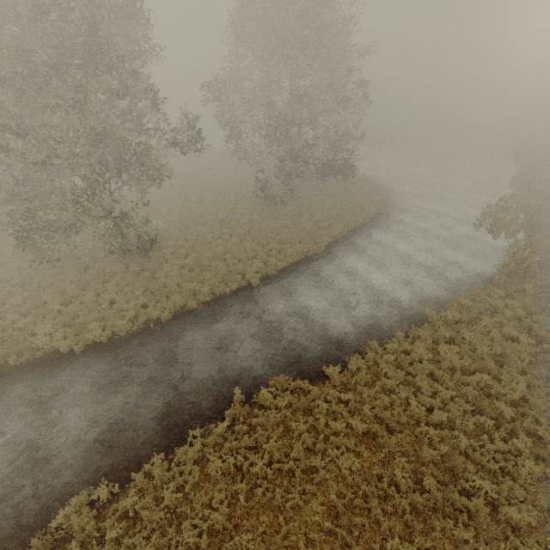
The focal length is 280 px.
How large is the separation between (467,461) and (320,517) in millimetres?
4834

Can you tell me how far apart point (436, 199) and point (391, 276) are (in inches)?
682

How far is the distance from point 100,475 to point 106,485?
0.42 meters

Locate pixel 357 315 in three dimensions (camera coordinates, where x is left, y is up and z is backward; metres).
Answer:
(-4.22, -2.08, -14.00)

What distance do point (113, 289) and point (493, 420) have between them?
59.4ft

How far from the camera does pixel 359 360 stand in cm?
1098

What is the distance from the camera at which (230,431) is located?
29.9 feet

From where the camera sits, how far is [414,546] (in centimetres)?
680

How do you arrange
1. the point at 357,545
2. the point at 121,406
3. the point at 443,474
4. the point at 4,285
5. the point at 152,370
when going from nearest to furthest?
the point at 357,545, the point at 443,474, the point at 121,406, the point at 152,370, the point at 4,285

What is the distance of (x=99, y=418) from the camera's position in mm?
9773

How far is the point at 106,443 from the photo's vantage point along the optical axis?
29.6 feet

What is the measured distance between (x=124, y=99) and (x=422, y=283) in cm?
1893

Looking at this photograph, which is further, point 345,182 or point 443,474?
point 345,182

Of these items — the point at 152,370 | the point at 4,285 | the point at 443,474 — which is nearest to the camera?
the point at 443,474

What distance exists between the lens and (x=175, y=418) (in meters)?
9.67

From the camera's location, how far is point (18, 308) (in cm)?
1436

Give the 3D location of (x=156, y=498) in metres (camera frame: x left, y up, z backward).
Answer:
(3.32, -6.26, -7.72)

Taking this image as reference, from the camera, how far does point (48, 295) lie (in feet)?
50.0

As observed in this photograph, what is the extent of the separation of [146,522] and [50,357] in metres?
8.66

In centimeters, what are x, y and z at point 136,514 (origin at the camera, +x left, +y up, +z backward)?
(375, -646, -742)

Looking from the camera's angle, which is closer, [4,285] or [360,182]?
[4,285]

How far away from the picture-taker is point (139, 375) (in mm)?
11242
